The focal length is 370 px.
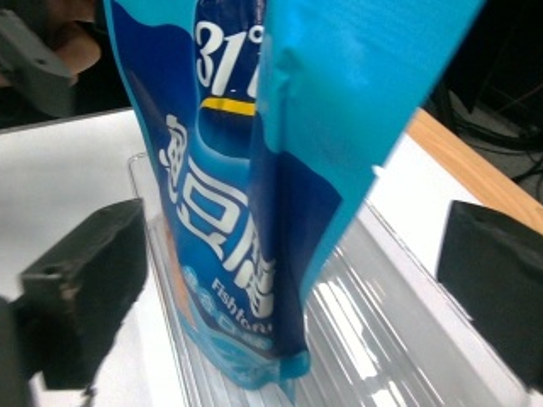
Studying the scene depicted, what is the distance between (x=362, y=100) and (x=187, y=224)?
0.385ft

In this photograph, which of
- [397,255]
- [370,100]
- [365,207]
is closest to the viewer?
[370,100]

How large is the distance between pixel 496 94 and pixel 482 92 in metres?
0.050

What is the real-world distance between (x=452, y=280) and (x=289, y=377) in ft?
0.404

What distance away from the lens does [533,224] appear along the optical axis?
38.3cm

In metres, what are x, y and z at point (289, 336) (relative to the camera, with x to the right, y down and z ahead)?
(0.008, 0.058, 0.162)

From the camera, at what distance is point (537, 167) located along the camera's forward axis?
1375mm

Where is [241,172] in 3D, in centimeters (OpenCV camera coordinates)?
(-1.1, -1.2, 14.1)

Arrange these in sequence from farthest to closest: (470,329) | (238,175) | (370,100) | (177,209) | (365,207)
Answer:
(365,207)
(470,329)
(177,209)
(238,175)
(370,100)

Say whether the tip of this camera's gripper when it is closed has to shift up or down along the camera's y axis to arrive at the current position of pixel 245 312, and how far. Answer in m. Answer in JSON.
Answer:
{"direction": "down", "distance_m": 0.040}

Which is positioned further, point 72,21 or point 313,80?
point 72,21

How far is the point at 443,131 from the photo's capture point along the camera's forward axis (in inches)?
19.28

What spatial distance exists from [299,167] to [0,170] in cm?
42.3

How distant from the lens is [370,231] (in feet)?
1.134

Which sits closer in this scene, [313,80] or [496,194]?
[313,80]

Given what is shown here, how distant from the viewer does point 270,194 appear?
0.109 metres

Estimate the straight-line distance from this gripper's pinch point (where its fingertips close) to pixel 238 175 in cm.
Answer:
3.9

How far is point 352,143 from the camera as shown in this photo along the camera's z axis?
84 mm

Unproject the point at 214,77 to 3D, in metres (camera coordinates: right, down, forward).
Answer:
(-0.020, -0.045, 0.130)

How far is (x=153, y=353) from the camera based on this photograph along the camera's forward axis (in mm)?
264

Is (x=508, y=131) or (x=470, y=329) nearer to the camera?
(x=470, y=329)

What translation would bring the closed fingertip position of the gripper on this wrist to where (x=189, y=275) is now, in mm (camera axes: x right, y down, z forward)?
(-46, 30, 74)

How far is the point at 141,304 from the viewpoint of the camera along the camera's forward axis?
290 millimetres

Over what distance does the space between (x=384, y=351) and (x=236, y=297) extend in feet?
0.534

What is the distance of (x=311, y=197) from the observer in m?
0.101

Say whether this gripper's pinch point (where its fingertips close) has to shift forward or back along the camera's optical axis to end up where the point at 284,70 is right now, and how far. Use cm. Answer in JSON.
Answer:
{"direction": "back", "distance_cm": 2.9}

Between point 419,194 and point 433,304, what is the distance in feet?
0.405
